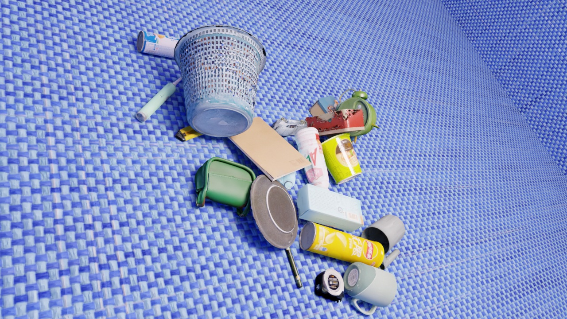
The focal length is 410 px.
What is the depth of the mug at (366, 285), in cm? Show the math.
Edges: (344, 288), (397, 288)
Real span ≈ 12.5 cm
Apparent span = 397 − 344 = 53 px
Depth = focal length × real span ÷ apparent span = 410 × 12.5 ÷ 53 = 96.7 cm
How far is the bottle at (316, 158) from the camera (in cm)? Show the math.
Edges: (306, 127), (321, 187)
Real span ≈ 16.9 cm
Apparent span = √((321 − 306)² + (187 − 127)²) = 62 px
Depth = focal length × real span ÷ apparent span = 410 × 16.9 ÷ 62 = 111.8 cm
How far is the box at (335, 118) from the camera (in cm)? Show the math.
Edges: (305, 119), (363, 119)
Real span ≈ 18.2 cm
Apparent span = 363 − 305 = 58 px
Depth = focal length × real span ÷ apparent span = 410 × 18.2 ÷ 58 = 128.7 cm
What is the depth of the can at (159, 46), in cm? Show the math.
Edges: (137, 40), (174, 48)
Real span ≈ 10.1 cm
Apparent span = √((174 − 137)² + (48 − 40)²) = 38 px
Depth = focal length × real span ÷ apparent span = 410 × 10.1 ÷ 38 = 109.0 cm
